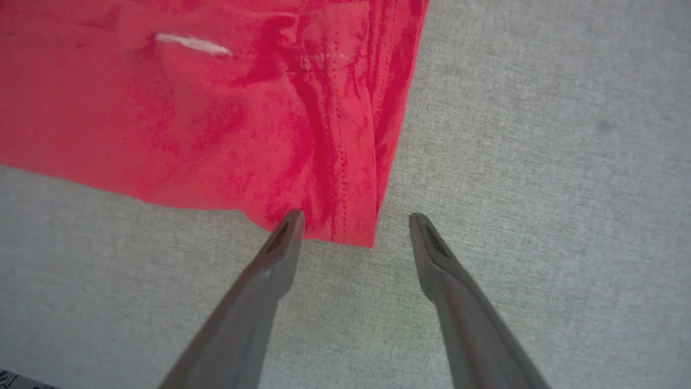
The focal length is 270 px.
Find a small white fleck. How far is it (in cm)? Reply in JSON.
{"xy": [191, 44], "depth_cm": 10.8}
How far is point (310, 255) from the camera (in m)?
0.119
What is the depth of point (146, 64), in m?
0.112
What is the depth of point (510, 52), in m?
0.113
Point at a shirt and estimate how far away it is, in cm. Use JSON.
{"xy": [216, 119], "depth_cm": 11.2}
